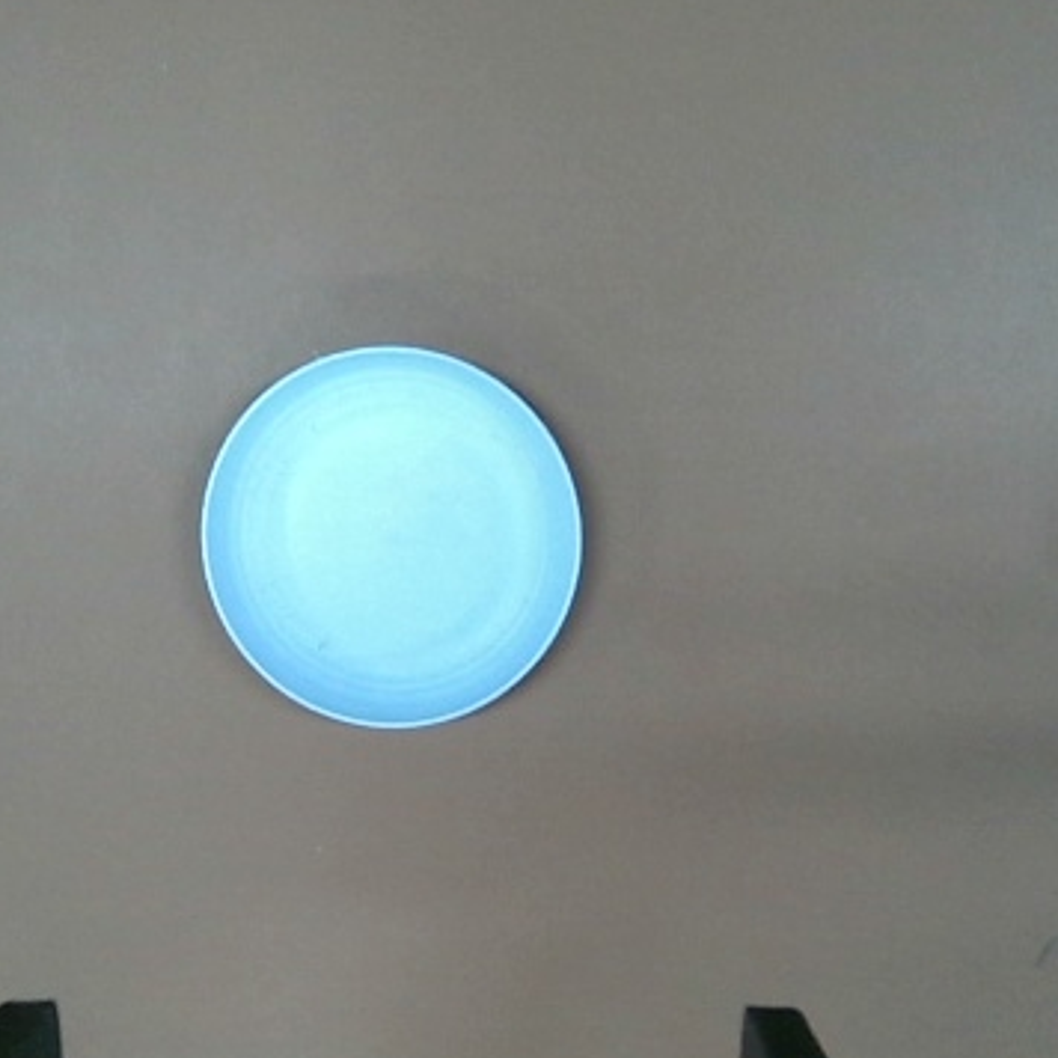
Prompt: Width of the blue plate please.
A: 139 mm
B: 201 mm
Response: B: 201 mm

